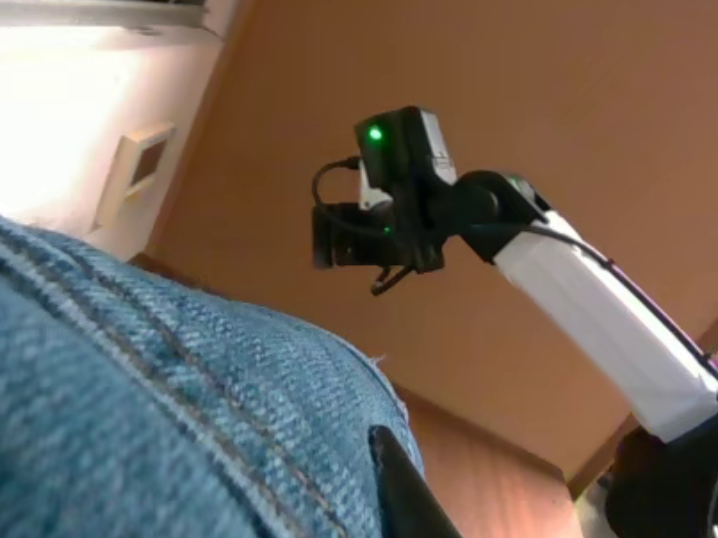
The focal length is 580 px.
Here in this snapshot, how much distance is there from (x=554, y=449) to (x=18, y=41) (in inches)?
38.00

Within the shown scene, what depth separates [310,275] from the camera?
37.72 inches

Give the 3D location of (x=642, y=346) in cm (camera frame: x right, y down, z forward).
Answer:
(20.3, 5.6, 42.8)

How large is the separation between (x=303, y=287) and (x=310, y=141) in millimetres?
244

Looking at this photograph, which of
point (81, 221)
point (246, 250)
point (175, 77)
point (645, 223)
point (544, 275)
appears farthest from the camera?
point (246, 250)

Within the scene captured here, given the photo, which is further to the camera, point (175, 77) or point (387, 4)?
point (387, 4)

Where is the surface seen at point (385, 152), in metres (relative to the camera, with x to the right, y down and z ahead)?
(0.022, -0.101, 0.501)

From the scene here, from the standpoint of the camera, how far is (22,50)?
15.78 inches

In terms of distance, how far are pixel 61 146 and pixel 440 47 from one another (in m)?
0.523

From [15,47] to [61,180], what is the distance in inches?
6.69

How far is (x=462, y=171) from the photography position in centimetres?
85.8

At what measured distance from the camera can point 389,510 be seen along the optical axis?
0.224ft

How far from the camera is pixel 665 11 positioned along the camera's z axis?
29.63 inches

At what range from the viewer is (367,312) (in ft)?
3.180

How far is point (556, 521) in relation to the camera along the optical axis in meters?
0.893

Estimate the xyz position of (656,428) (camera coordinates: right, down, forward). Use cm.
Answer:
(21.3, 11.4, 42.9)

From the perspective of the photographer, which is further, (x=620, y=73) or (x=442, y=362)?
(x=442, y=362)

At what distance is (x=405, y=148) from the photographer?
1.623ft

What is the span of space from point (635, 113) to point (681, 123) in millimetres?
62

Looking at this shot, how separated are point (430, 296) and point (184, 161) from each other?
0.449 meters

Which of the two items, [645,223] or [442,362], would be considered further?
[442,362]

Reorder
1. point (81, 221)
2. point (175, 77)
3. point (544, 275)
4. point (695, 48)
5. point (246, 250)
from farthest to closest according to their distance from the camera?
point (246, 250), point (695, 48), point (175, 77), point (81, 221), point (544, 275)

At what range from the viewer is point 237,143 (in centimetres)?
89.3
